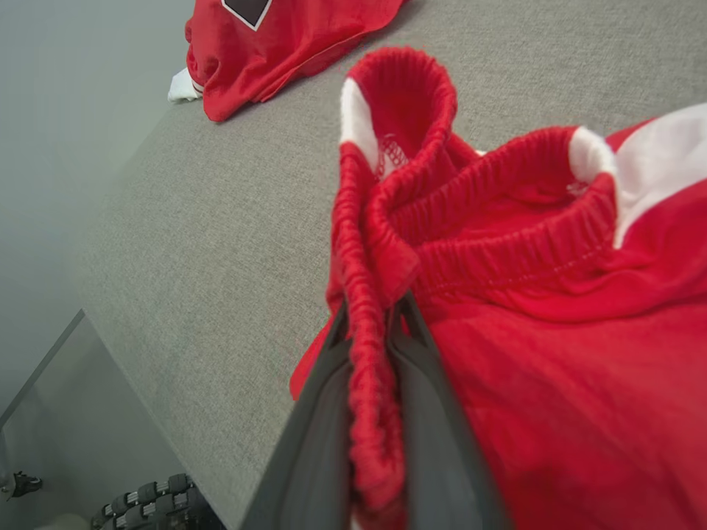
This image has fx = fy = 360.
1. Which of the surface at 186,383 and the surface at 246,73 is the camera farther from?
surface at 246,73
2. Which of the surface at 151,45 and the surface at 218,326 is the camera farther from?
surface at 151,45
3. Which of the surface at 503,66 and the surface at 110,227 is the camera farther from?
surface at 110,227
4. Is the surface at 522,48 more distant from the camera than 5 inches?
yes
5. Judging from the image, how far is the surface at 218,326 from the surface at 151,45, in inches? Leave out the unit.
28.8
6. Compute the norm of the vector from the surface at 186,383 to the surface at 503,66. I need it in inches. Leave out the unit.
10.5
